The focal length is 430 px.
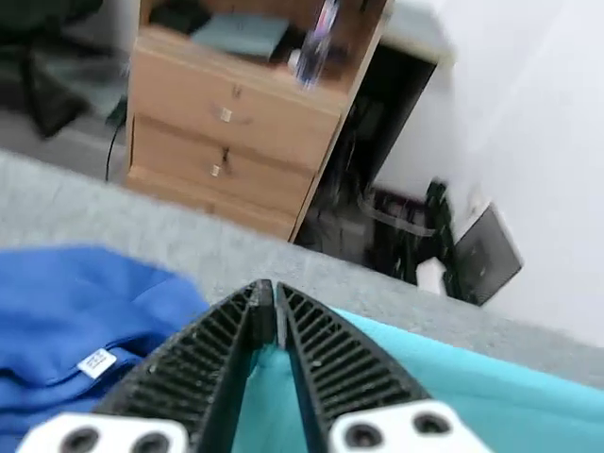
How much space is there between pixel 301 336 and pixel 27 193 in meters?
0.40

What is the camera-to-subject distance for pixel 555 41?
1085mm

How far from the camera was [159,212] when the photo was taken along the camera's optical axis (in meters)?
0.42

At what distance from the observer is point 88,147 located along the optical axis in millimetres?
1469

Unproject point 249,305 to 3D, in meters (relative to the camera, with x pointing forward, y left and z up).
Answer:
(0.116, 0.011, -0.023)

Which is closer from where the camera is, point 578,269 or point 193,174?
point 578,269

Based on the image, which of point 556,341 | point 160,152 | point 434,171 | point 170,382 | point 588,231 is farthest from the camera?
point 434,171

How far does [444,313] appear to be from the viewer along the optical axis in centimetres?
40.1

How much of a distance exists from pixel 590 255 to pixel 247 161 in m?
0.80

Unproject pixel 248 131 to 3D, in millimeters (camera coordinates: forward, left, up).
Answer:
(1083, 105, 226)

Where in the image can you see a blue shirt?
[76, 302]

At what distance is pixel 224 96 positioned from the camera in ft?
3.40

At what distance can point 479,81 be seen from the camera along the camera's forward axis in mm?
1343

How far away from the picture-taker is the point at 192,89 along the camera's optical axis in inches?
40.73

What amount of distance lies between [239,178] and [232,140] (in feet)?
0.39

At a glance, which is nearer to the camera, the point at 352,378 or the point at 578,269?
the point at 352,378

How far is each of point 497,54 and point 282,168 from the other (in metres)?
0.74

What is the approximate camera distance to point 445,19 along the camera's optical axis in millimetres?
1302
